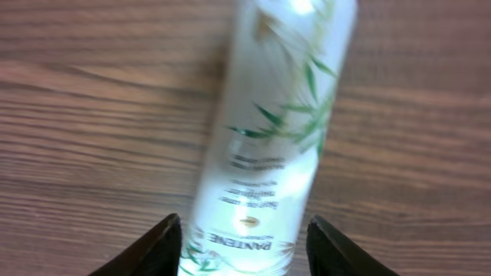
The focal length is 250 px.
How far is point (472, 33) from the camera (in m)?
0.125
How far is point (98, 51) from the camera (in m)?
0.136
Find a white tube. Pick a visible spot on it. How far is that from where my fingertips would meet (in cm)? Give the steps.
Where the fingertips would meet: pixel (242, 228), depth ≈ 9.5 cm
White tube: pixel (292, 31), depth ≈ 8.7 cm
Forward = object depth - fingertip depth = 8.7 - 9.5 = -0.8 cm
Right of the fingertips ≈ 1.7 cm
Down from the fingertips ≈ -7.2 cm
Distance = sqrt(forward^2 + right^2 + down^2) = sqrt((-0.8)^2 + 1.7^2 + (-7.2)^2) = 7.4 cm
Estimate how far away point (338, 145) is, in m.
0.142
